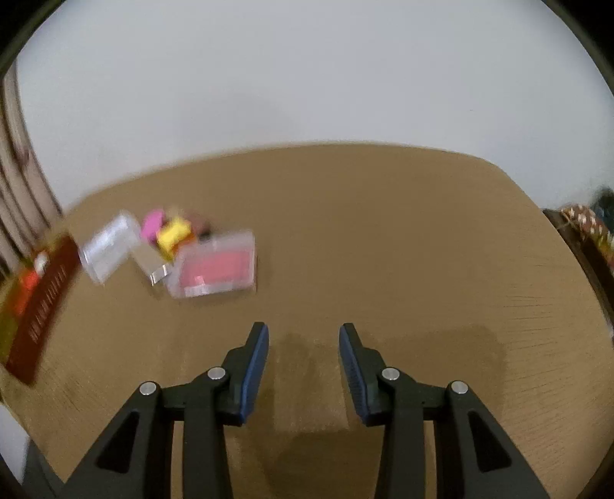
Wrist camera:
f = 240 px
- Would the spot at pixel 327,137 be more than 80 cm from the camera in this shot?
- no
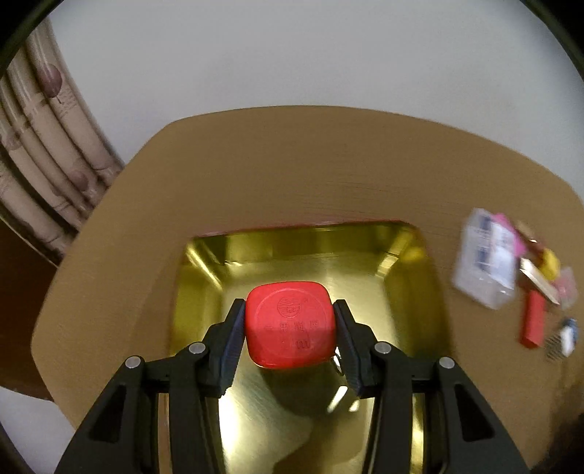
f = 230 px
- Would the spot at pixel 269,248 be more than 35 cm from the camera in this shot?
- no
